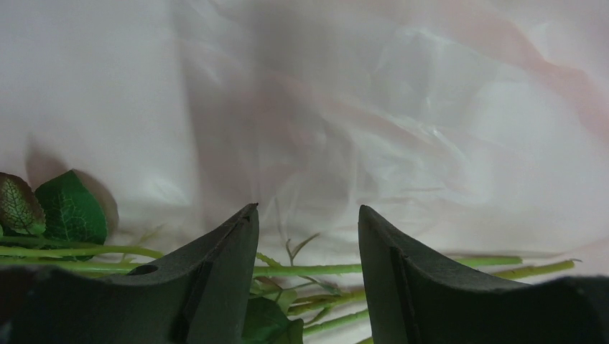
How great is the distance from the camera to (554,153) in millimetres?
192

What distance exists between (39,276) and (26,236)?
4.85 inches

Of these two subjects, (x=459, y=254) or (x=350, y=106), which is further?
(x=459, y=254)

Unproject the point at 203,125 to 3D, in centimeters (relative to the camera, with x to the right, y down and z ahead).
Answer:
(-4.9, -2.3, 14.2)

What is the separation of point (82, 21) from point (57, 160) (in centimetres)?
5.9

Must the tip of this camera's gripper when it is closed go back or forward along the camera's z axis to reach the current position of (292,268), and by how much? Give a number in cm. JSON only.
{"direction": "forward", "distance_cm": 2.6}

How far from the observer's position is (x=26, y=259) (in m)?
0.119

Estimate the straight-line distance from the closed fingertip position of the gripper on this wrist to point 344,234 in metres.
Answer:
0.039

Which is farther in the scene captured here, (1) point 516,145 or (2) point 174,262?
(1) point 516,145

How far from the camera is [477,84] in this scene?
0.165 meters

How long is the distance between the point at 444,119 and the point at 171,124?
0.455ft

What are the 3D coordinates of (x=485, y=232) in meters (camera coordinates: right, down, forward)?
(0.114, 0.037, 0.200)

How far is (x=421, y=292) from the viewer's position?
0.223 ft

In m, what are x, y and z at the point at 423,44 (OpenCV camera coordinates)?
(0.055, -0.064, 0.151)

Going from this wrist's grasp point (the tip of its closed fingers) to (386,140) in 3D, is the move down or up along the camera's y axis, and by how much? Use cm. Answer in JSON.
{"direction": "up", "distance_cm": 3.6}

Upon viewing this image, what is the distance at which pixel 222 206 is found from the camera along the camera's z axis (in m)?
0.157

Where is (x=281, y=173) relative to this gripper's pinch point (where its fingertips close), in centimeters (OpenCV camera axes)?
(-1.3, -1.8, 0.8)

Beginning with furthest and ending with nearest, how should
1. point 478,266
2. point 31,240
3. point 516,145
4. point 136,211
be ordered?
point 478,266 → point 516,145 → point 136,211 → point 31,240

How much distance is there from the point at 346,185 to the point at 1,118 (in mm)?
154

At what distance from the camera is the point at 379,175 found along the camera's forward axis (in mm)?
170

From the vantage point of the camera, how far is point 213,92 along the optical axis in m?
0.139

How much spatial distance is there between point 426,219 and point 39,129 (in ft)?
0.649

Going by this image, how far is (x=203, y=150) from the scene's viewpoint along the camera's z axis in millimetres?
146

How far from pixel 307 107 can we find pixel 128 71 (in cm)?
7.9

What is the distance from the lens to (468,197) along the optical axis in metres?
0.188

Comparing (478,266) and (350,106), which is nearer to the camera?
(350,106)

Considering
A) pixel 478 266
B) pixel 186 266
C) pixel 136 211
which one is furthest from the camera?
pixel 478 266
